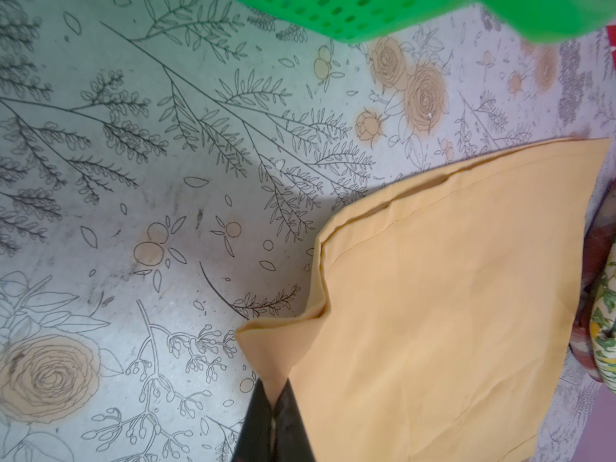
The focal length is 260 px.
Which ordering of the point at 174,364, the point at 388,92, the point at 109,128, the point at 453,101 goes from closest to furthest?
the point at 109,128 → the point at 174,364 → the point at 388,92 → the point at 453,101

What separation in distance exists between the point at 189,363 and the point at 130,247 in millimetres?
66

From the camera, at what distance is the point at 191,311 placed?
0.127 m

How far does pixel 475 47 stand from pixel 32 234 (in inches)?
11.78

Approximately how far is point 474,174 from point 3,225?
30.2cm

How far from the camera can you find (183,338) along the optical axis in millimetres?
126

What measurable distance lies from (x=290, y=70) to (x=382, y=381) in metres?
0.207

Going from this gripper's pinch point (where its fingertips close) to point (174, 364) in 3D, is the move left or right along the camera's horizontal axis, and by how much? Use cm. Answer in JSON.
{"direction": "left", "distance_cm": 5.7}

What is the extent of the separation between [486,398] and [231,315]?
29.7cm

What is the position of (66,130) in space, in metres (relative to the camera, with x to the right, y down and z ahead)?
(-0.096, -0.038, 0.092)

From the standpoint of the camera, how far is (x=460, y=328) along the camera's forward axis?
9.84 inches

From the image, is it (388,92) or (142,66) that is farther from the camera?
(388,92)

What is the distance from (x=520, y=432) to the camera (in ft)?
1.139

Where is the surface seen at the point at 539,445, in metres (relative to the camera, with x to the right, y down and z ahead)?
(0.361, 0.317, 0.449)

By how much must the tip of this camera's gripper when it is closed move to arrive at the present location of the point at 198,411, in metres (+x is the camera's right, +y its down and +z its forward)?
(-0.049, 0.040, 0.044)

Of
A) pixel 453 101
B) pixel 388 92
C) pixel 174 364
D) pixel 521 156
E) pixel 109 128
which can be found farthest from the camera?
pixel 521 156

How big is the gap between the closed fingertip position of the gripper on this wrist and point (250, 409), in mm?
19

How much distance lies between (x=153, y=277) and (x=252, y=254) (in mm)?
51

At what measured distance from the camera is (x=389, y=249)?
0.194 metres

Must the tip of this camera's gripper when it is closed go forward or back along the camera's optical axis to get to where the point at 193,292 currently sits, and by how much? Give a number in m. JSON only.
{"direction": "forward", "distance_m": 0.035}

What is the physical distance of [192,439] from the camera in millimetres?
135

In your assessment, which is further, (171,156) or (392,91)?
(392,91)

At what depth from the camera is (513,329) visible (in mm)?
303

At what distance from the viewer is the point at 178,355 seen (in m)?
0.125

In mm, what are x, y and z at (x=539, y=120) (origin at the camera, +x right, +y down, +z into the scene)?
(221, -100, 291)

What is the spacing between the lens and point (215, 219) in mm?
128

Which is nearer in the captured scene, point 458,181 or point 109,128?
point 109,128
